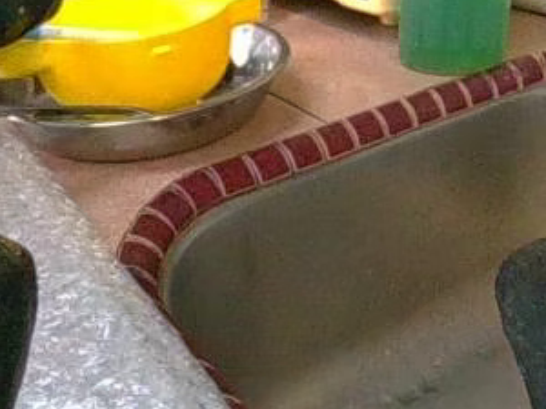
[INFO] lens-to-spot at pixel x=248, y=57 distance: 0.400m
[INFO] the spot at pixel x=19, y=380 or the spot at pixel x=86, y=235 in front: The spot at pixel x=19, y=380
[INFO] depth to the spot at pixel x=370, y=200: 0.378m
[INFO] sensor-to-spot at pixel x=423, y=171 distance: 0.391m
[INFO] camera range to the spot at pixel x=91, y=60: 0.328m
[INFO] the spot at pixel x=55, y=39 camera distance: 0.328m
